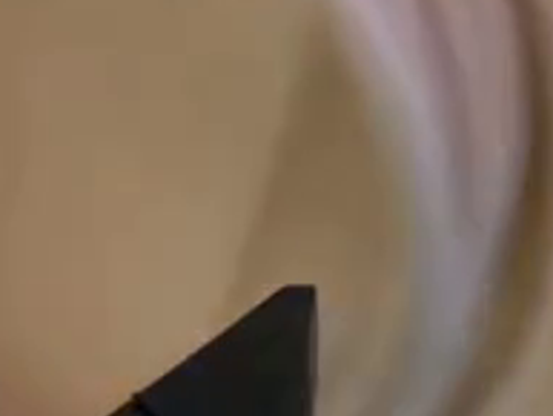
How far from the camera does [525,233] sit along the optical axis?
12.7 centimetres

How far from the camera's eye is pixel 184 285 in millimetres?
148

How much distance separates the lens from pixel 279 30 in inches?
5.21

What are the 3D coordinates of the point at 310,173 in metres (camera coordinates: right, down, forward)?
(0.005, -0.005, 0.136)

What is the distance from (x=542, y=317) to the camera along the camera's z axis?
129 mm

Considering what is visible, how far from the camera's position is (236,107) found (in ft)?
0.45

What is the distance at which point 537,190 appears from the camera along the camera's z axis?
0.12 m

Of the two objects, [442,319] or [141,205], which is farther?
[141,205]

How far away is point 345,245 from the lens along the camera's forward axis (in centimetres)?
13.7

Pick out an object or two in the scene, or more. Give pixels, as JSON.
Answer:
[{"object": "coiled white cable", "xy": [491, 15]}]

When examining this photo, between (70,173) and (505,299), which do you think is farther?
(70,173)

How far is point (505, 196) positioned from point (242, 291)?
0.147 feet

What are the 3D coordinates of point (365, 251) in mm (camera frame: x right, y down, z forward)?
(13, 6, 137)

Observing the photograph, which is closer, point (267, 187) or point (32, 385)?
point (267, 187)

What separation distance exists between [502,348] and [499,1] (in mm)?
49

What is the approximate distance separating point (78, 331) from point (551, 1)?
0.09 meters

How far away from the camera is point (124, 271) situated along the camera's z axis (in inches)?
5.95

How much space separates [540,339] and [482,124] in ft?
0.11
